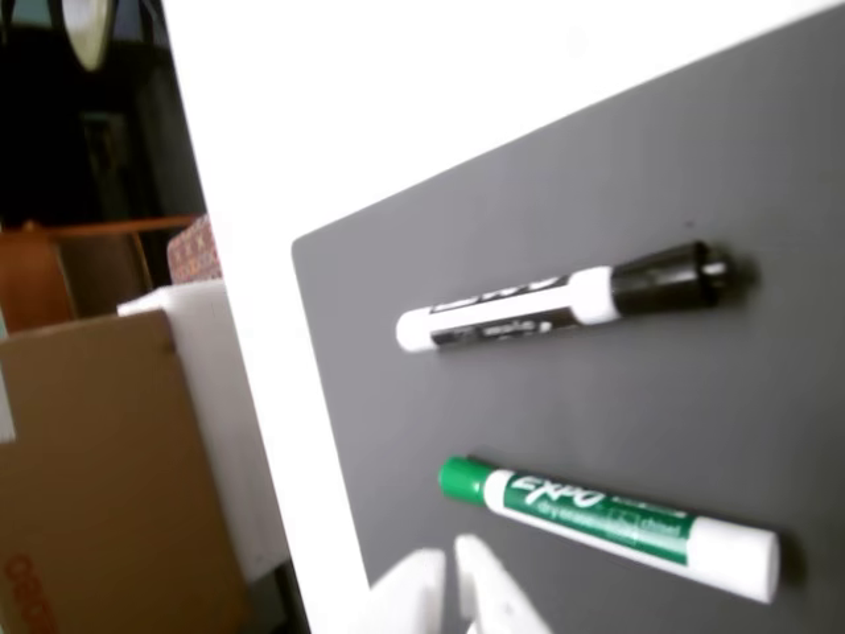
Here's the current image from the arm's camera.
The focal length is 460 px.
To grasp the green-capped marker seen at (606, 513), what opening width is needed?
1.8 centimeters
Actual length of the green-capped marker seen at (606, 513), please.
11.7 centimeters
